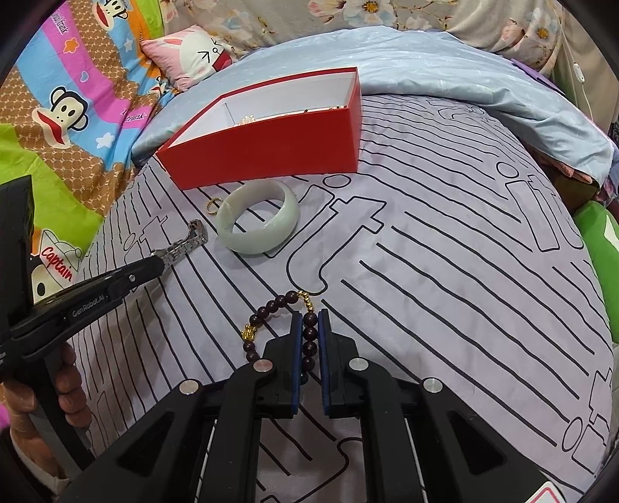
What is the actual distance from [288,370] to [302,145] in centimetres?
18.3

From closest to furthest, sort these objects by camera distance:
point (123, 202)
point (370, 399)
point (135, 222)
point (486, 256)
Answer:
point (370, 399), point (486, 256), point (135, 222), point (123, 202)

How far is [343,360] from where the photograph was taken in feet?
0.259

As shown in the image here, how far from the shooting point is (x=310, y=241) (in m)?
0.181

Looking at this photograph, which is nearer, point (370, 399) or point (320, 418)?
point (370, 399)

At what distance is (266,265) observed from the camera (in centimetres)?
18.0

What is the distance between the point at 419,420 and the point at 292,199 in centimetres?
16.8

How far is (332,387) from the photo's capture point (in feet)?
0.221

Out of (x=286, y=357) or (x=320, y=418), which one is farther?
(x=320, y=418)

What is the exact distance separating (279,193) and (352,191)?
2.51 inches

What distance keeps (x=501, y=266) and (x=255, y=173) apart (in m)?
0.238

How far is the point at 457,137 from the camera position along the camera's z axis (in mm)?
209

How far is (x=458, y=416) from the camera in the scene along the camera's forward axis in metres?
0.047

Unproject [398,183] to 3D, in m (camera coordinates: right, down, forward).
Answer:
(0.076, -0.067, 0.191)

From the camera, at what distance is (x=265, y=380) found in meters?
0.069

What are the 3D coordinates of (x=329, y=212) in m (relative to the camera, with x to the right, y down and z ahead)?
(0.015, -0.039, 0.192)

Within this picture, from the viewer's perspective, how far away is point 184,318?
170 millimetres

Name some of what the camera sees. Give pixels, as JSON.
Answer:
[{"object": "dark bead bracelet", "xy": [279, 309]}]
